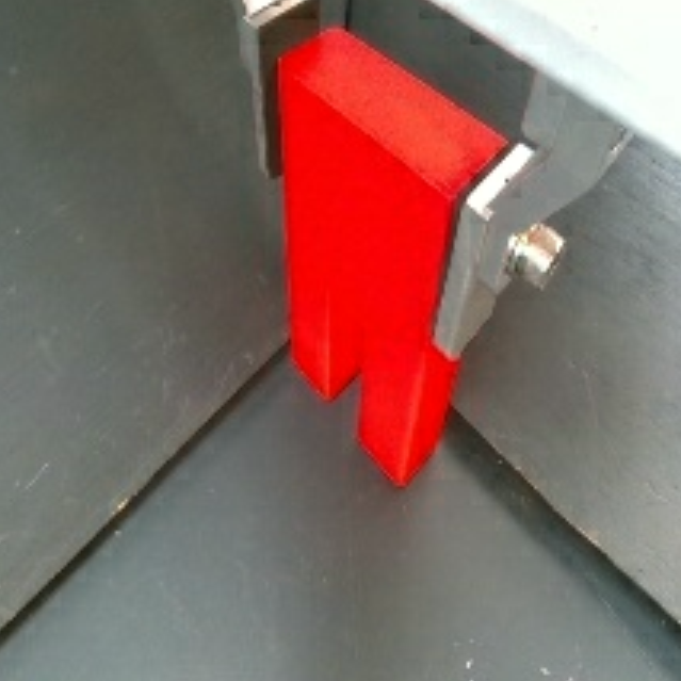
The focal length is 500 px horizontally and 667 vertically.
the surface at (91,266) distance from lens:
6.4 inches
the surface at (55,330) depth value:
6.2 inches
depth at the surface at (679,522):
6.4 inches
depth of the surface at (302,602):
6.7 inches
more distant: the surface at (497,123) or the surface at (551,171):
the surface at (497,123)
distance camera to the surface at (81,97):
6.3 inches
